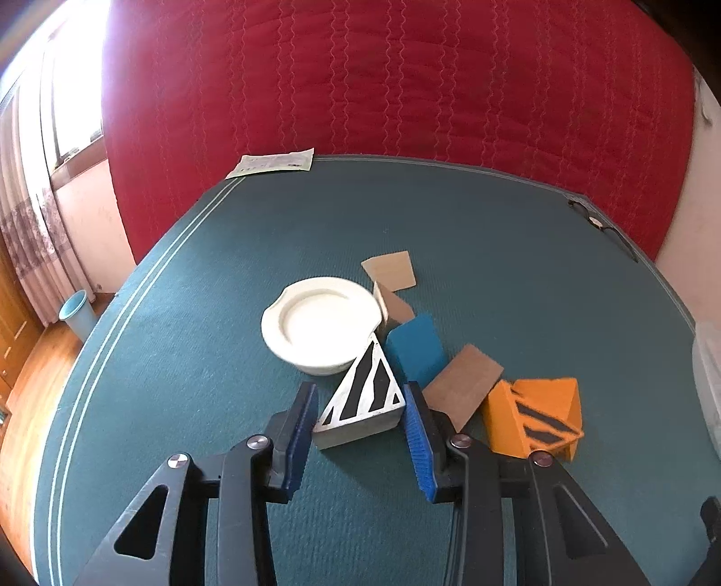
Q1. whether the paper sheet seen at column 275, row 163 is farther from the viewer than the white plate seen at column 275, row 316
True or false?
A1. True

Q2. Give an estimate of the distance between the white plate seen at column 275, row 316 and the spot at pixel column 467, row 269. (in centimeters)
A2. Estimated: 16.5cm.

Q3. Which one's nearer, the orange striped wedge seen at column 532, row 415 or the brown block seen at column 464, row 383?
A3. The orange striped wedge is closer.

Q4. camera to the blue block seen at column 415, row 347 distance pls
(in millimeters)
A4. The camera is 146mm from the blue block seen at column 415, row 347.

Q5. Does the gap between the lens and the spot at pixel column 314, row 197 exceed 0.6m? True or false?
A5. False

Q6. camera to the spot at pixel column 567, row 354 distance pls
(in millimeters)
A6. 164mm or so.

